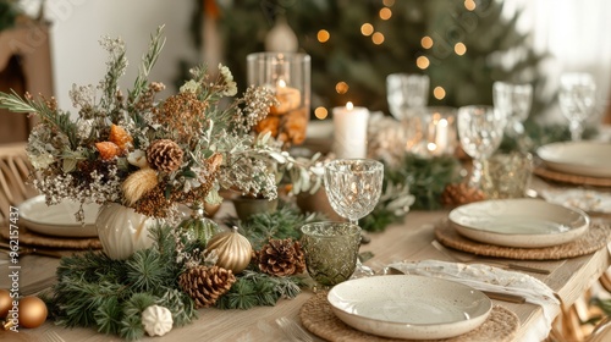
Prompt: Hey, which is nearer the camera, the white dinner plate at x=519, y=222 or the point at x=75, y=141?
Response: point at x=75, y=141

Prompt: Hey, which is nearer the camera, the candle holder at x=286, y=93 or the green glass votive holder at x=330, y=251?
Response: green glass votive holder

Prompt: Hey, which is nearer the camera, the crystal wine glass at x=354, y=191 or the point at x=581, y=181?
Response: crystal wine glass at x=354, y=191

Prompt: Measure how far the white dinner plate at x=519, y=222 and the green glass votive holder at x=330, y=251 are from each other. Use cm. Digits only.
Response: 46.3

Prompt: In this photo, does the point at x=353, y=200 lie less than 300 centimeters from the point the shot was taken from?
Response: yes

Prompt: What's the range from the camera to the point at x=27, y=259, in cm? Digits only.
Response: 197.4

